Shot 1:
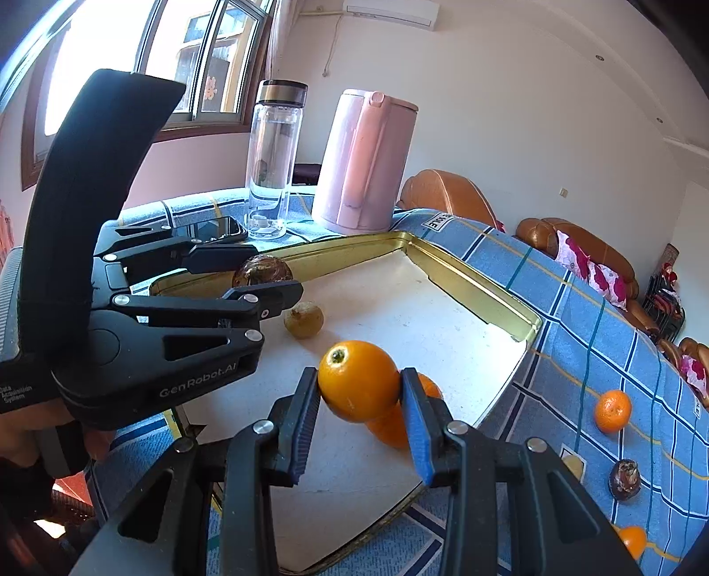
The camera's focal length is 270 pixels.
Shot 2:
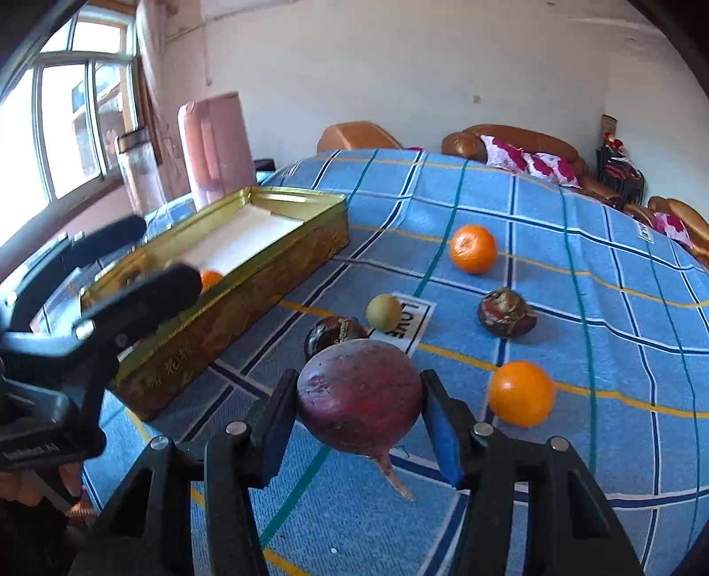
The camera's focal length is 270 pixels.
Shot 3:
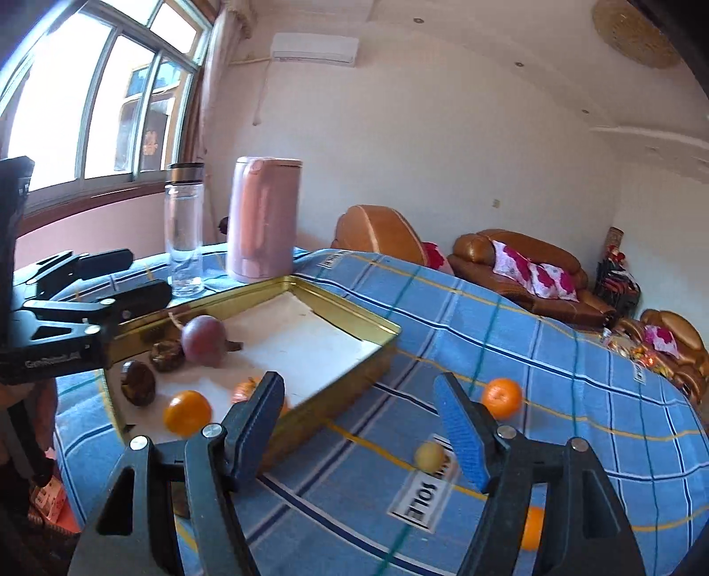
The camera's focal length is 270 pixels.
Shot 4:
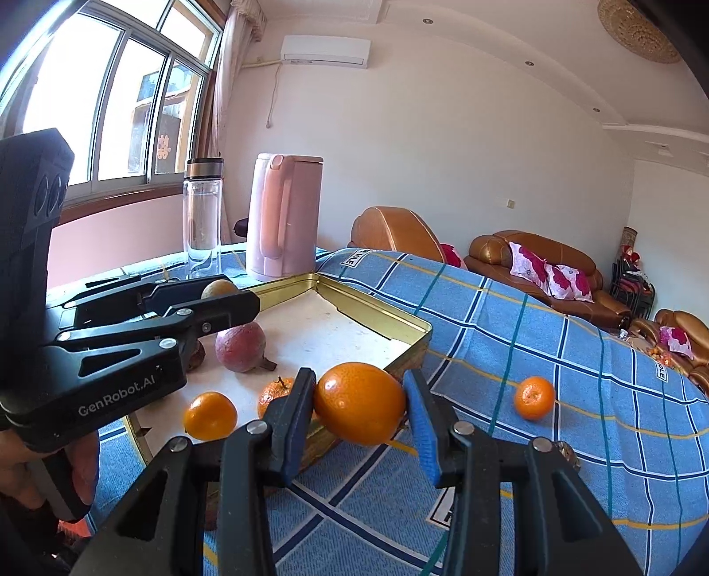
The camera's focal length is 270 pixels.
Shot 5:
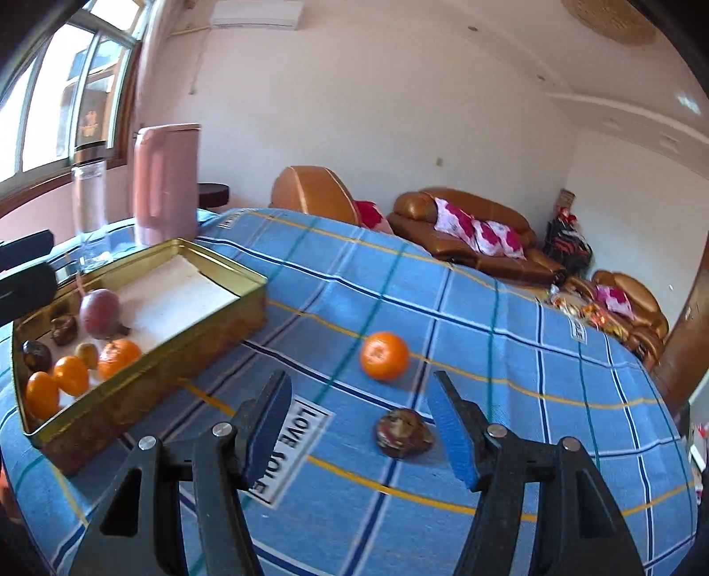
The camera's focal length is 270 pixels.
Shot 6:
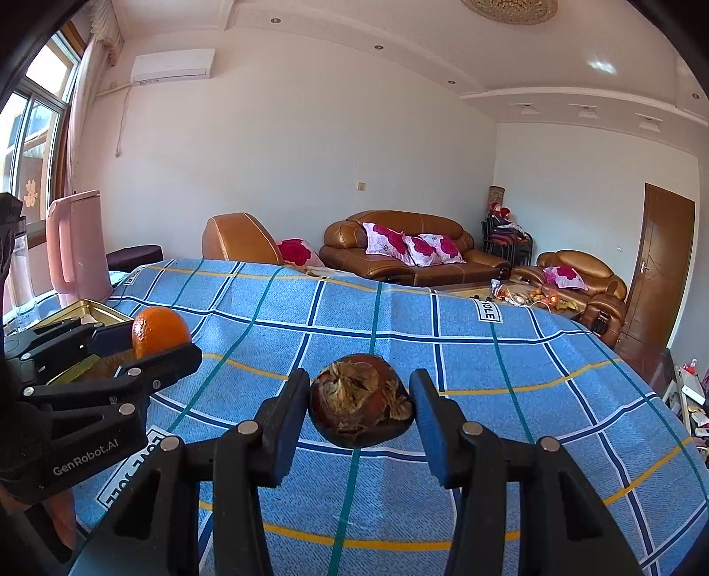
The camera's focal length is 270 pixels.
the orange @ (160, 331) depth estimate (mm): 123
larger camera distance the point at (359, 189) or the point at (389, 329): point at (359, 189)
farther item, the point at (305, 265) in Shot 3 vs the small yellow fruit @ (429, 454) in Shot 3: point at (305, 265) in Shot 3
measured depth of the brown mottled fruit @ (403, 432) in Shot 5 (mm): 178
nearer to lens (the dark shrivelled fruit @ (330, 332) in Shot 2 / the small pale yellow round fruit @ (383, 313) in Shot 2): dark shrivelled fruit
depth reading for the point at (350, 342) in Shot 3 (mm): 337
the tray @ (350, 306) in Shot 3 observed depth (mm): 342
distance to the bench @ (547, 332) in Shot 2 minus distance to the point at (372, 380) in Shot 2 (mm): 85
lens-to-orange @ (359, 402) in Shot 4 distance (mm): 99
